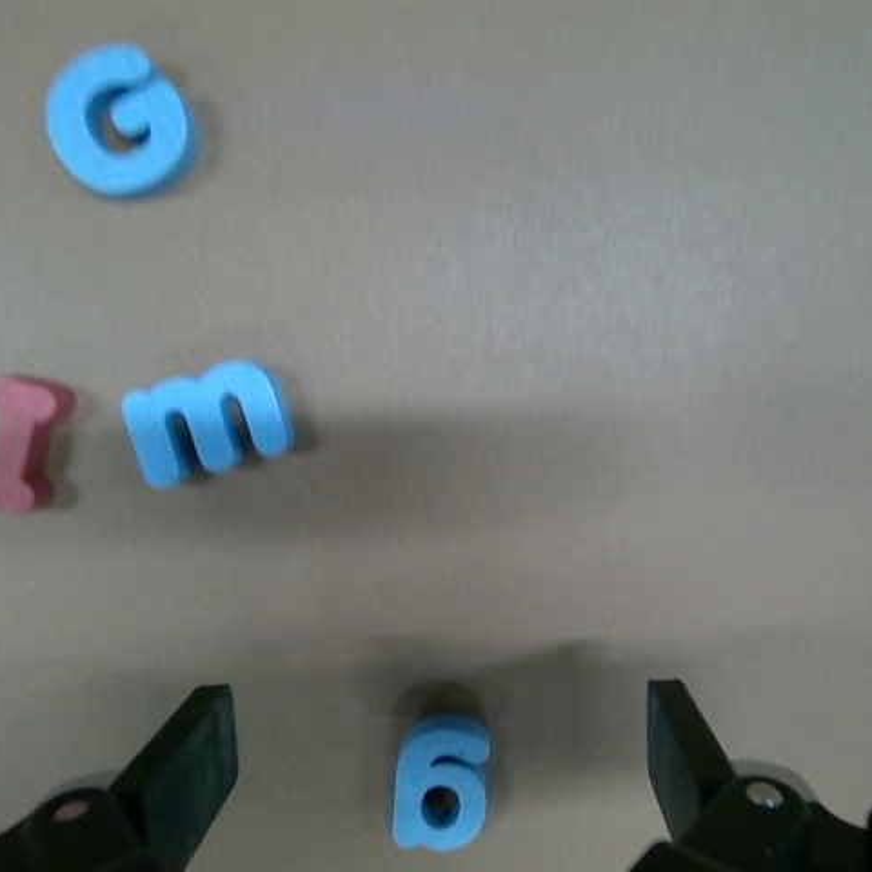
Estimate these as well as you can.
> aligned with the small blue foam letter at <442, 798> within 0.96 inches? Return a boolean.
False
> Depth of the small blue foam letter at <442, 798> from the viewer, in inches? No need to be exact.
7
